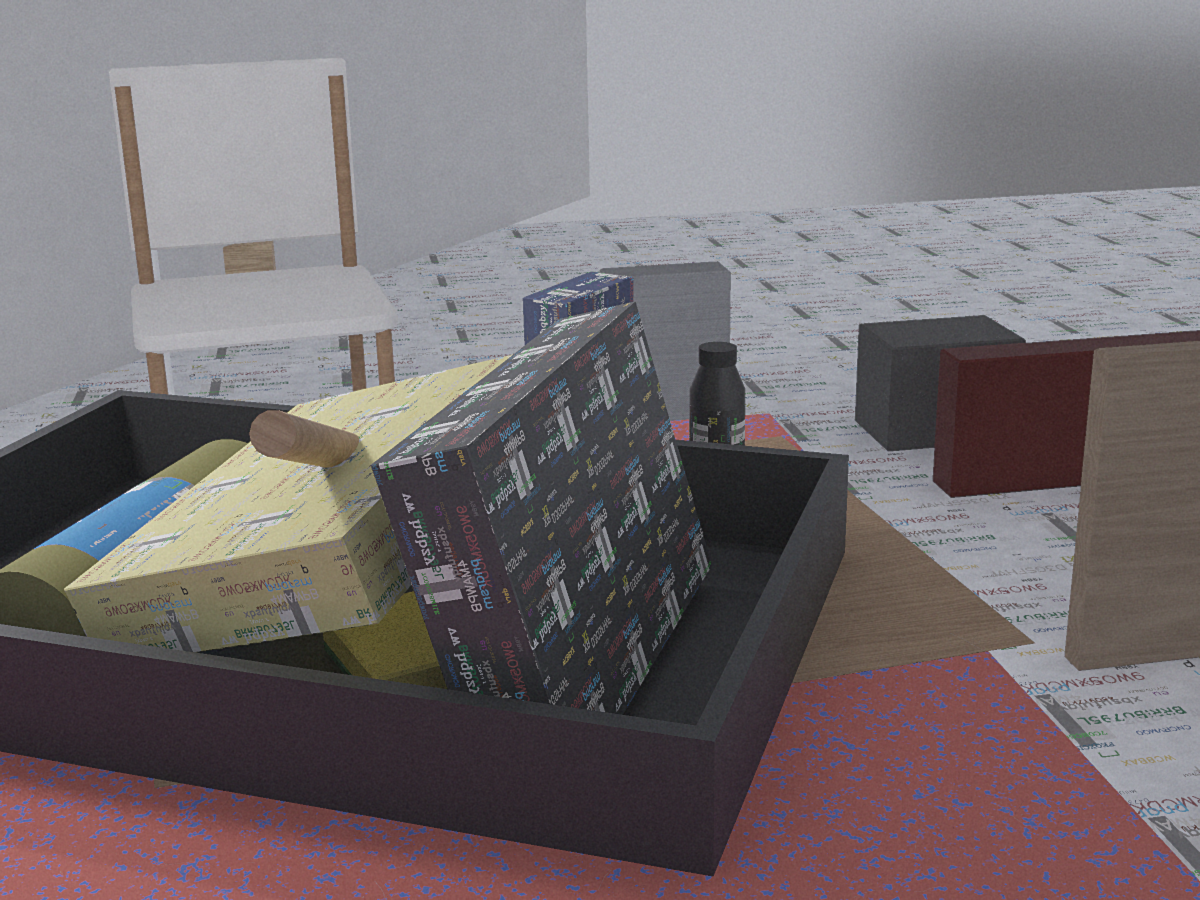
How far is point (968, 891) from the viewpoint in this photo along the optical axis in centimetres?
71.5

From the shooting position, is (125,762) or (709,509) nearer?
(125,762)

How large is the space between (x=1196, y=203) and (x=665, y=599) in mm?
5328

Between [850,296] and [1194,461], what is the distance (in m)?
2.309

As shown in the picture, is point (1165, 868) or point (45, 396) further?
point (45, 396)

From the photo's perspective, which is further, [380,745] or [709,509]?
[709,509]

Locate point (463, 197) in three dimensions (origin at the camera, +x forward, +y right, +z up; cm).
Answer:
(522.9, -47.4, 87.8)

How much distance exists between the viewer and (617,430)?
909 millimetres

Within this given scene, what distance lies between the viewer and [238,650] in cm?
95.4

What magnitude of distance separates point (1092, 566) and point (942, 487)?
0.764 metres

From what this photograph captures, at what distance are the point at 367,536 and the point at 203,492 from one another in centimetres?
19.7

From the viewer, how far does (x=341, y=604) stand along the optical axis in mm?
790

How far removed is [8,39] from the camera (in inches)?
136.05

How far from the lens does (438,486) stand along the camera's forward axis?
28.99 inches

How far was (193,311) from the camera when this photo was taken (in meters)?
2.608

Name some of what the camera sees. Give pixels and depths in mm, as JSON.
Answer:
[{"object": "bottle", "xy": [717, 397], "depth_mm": 1174}]

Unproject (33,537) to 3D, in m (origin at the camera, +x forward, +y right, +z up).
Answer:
(1.132, -0.426, -0.066)

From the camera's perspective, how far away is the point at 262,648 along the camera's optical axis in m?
0.956
